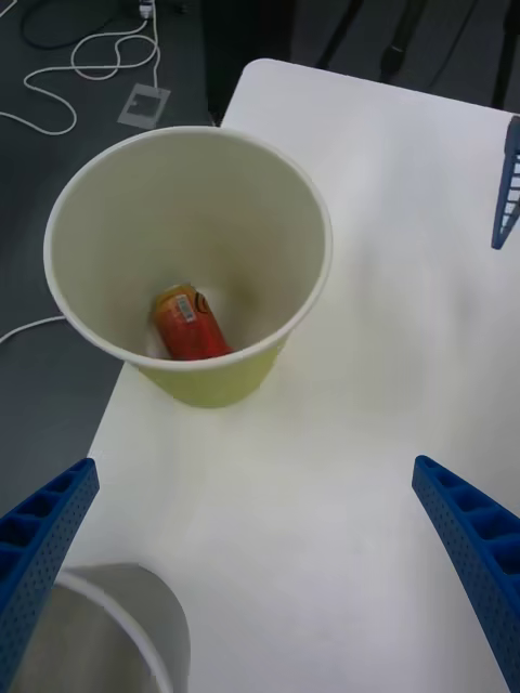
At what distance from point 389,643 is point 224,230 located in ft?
1.471

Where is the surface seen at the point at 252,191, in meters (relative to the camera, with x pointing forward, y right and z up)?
(0.375, -0.005, 0.139)

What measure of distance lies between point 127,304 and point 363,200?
1.274 feet

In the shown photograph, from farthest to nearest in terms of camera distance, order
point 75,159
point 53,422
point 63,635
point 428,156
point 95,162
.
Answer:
point 75,159 → point 53,422 → point 428,156 → point 63,635 → point 95,162

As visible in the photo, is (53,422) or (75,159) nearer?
(53,422)

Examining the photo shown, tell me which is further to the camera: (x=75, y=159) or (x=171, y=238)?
(x=75, y=159)

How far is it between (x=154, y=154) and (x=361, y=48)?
1.962 m

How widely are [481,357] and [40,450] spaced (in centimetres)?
114.0

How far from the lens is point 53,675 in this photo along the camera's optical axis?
1.297 feet

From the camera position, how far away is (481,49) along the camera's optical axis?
185.5 cm

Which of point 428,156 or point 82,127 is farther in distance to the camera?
point 82,127

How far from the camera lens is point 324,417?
505 millimetres

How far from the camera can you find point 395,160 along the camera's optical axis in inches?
25.97

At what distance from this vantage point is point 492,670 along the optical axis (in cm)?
41.7

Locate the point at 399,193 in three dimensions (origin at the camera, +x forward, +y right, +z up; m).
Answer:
(0.636, 0.211, 0.234)

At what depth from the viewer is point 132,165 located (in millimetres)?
347

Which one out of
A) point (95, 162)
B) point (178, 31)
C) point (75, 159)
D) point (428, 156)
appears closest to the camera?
point (95, 162)

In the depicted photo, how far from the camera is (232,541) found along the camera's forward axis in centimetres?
45.0

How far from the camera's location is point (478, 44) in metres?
1.868

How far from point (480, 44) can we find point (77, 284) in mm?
2305

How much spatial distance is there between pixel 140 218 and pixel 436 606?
1.598 ft

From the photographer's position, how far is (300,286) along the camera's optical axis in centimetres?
37.0

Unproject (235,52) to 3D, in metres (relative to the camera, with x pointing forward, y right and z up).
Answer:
(1.485, -0.080, 1.044)
